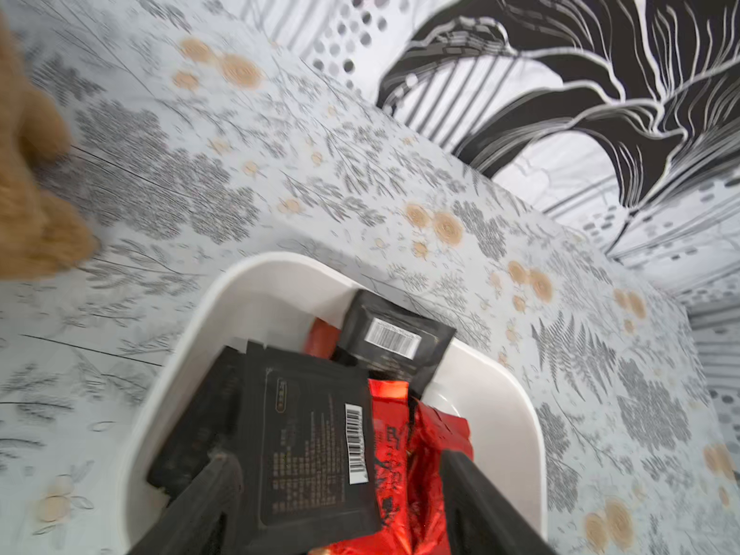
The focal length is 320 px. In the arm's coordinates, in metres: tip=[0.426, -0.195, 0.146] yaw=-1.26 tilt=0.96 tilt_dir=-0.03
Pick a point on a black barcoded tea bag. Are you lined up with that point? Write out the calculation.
Black barcoded tea bag: at (306, 442)
Spot straight below the gripper: (278, 457)
Error right in the image ≈ 0.015 m
Error up in the image ≈ 0.006 m
Image right, in the arm's axes = (cos(yaw), sin(yaw)) = (cos(-1.26), sin(-1.26)) = (0.306, -0.952)
Image up, in the arm's axes = (-sin(yaw), cos(yaw)) = (0.952, 0.306)
Move = error right × image right + error up × image up = 0.015 × (0.306, -0.952) + 0.006 × (0.952, 0.306) = (0.010, -0.012) m
Target = tip + move = (0.426, -0.195) + (0.010, -0.012) = (0.436, -0.207) m
Length of the move = √(0.010² + (-0.012)²) = 0.016 m
Lined up (within 0.02 m)? 0.016 < 0.02, so yes
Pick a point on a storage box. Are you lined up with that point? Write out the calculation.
Storage box: at (262, 268)
Spot straight below the gripper: (278, 457)
Error right in the image ≈ -0.011 m
Error up in the image ≈ 0.092 m
Image right, in the arm's axes = (cos(yaw), sin(yaw)) = (cos(-1.26), sin(-1.26)) = (0.306, -0.952)
Image up, in the arm's axes = (-sin(yaw), cos(yaw)) = (0.952, 0.306)
Move = error right × image right + error up × image up = -0.011 × (0.306, -0.952) + 0.092 × (0.952, 0.306) = (0.084, 0.039) m
Target = tip + move = (0.426, -0.195) + (0.084, 0.039) = (0.510, -0.156) m
Length of the move = √(0.084² + 0.039²) = 0.093 m
Lined up (within 0.02 m)? 0.093 ≥ 0.02, so no
